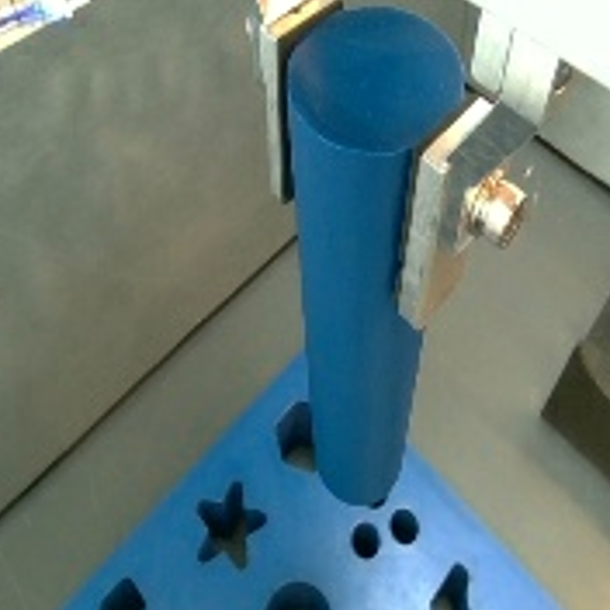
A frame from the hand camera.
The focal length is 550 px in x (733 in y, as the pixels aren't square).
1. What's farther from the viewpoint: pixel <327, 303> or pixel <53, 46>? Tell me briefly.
pixel <53, 46>
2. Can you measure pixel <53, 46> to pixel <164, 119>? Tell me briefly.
It comes to 8.9 cm.
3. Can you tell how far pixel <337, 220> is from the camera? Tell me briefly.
I'd estimate 13.0 cm.
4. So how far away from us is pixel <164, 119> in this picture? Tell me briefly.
Looks like 46.5 cm.
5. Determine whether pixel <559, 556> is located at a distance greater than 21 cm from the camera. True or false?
true
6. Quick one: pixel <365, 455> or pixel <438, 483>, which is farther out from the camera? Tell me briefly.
Pixel <438, 483> is further away.
